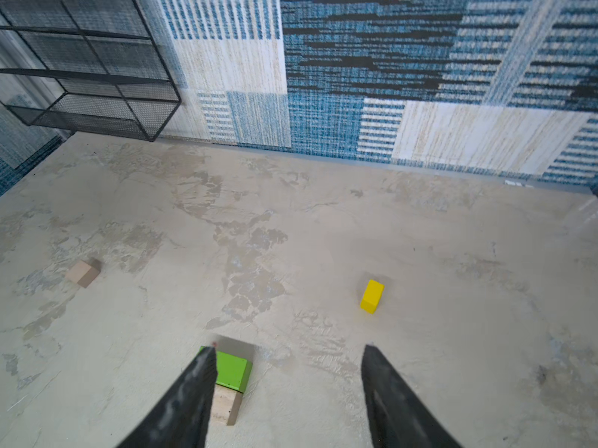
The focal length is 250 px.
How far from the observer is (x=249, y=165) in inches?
20.45

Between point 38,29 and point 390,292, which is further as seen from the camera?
point 38,29

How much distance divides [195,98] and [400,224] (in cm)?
47.1

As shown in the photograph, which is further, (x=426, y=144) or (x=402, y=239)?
(x=426, y=144)

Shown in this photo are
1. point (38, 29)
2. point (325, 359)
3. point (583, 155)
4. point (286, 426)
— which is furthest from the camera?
point (583, 155)

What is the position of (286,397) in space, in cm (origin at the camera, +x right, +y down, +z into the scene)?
(-1.4, 18.6, 29.2)

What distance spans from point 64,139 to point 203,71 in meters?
0.52

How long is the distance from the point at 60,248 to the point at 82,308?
14.0 centimetres

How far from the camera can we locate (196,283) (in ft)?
1.24

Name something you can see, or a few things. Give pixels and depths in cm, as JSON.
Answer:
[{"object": "tan cube", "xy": [83, 273], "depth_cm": 37.4}]

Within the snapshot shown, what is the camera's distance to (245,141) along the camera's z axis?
0.58 meters

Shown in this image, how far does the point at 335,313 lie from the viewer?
0.34m

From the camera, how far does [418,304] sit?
34.4 cm

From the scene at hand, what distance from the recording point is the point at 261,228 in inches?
16.82

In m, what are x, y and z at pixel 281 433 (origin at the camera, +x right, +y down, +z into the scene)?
(-0.019, 0.211, 0.274)

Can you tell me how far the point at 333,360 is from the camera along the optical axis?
0.31 m

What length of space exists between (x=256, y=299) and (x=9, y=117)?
73.7 cm

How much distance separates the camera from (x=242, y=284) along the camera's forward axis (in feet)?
1.22
